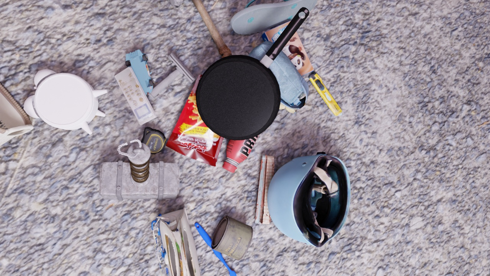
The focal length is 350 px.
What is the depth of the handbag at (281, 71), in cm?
89.2
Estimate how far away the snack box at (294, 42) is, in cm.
96.6
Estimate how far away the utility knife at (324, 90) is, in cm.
100.6
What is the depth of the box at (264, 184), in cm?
93.6
